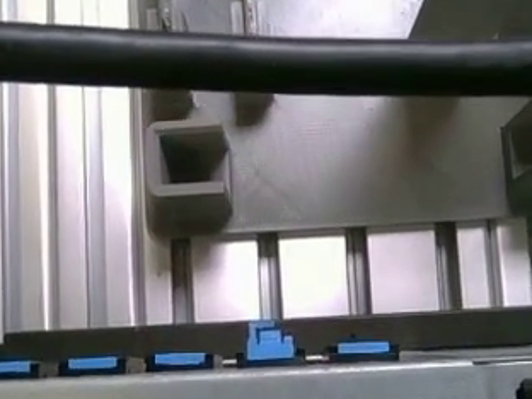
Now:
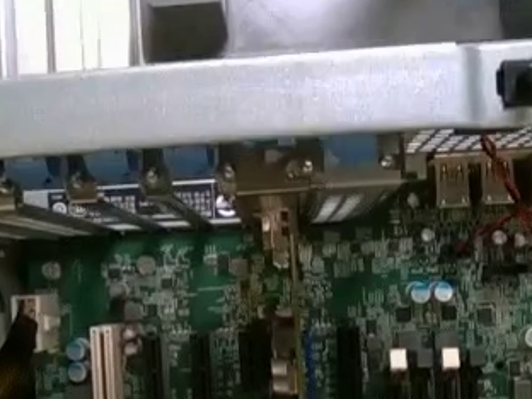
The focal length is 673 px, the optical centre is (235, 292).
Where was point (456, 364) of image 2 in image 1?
out of view
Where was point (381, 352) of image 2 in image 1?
out of view
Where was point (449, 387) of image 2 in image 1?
out of view
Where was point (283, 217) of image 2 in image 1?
out of view
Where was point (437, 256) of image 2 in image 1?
out of view
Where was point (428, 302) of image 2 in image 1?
out of view
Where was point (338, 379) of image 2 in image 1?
out of view
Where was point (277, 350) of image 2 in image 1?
out of view
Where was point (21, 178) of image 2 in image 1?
out of view
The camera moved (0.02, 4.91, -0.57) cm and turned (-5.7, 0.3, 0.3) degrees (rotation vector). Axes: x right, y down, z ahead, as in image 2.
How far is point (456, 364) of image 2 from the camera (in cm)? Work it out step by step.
Match in image 1: out of view, so can't triangulate
Depth: about 26.4 cm
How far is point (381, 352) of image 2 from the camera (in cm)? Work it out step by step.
Match in image 1: out of view, so can't triangulate
Depth: about 28.2 cm
